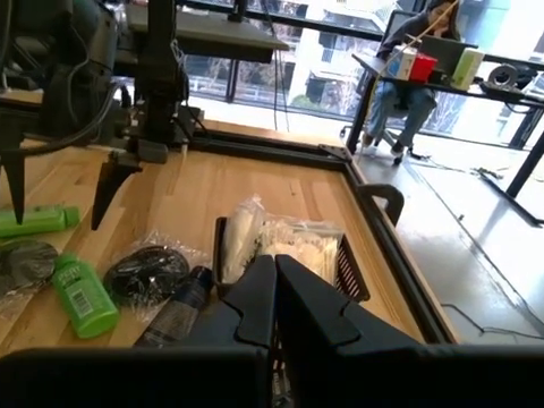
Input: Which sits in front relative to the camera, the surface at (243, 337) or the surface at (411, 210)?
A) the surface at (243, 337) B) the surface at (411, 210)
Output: A
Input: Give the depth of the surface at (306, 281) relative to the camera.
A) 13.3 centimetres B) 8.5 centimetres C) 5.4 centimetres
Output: B
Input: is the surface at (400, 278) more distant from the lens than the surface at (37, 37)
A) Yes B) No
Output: A
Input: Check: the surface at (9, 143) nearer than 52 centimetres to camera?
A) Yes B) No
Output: A
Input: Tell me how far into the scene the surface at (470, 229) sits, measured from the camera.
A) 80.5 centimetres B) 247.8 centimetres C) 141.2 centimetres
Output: B
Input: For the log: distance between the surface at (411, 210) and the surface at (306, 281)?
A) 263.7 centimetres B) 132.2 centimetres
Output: A
